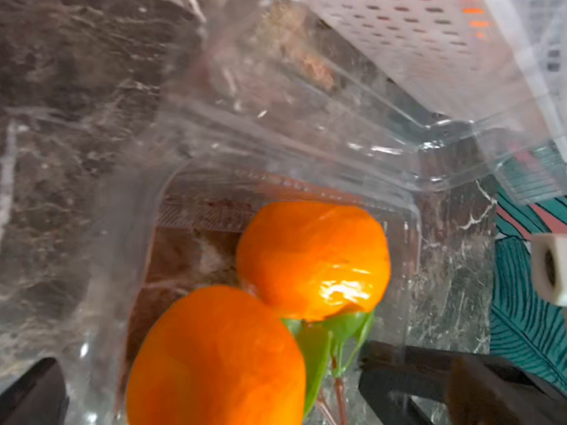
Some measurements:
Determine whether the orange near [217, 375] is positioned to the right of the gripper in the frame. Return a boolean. false
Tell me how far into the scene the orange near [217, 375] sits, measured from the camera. 0.117 m
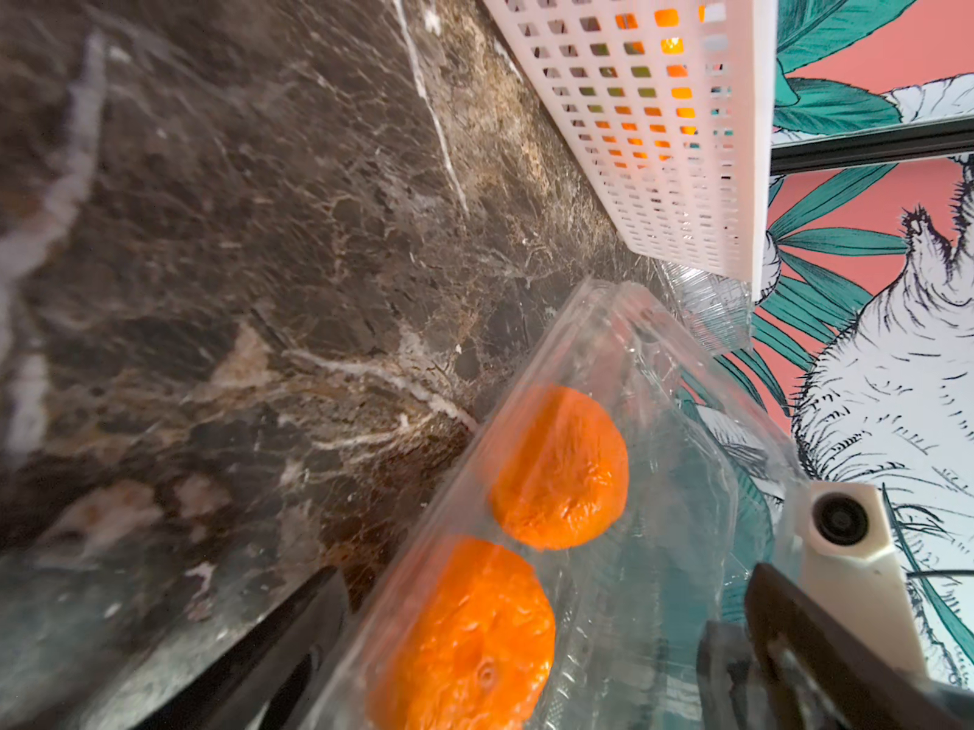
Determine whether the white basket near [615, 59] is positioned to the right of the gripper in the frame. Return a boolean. true
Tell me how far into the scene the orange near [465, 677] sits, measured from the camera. 0.115 m
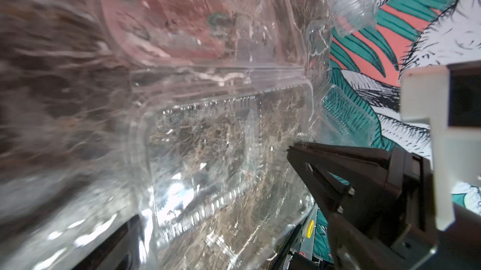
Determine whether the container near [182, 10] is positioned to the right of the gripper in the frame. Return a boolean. false
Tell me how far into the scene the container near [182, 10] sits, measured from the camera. 0.138 m
